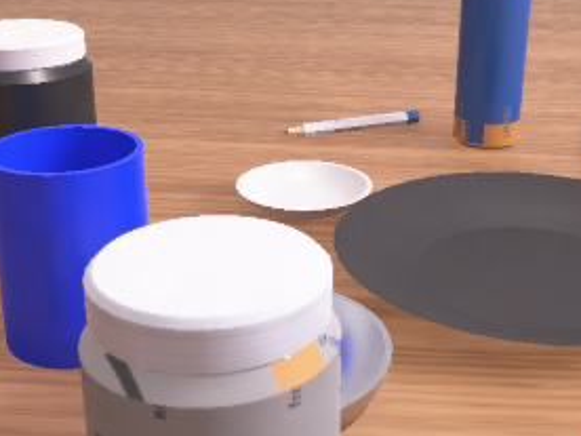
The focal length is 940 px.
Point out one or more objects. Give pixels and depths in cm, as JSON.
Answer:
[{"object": "can", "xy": [491, 57], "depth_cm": 69.8}]

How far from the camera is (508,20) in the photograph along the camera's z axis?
2.253 feet

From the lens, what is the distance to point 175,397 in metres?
0.211

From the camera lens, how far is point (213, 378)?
8.36 inches

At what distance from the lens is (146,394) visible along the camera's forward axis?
213 mm

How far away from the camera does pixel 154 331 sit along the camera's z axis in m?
0.207

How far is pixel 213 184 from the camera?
2.179ft

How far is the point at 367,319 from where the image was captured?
1.361 feet
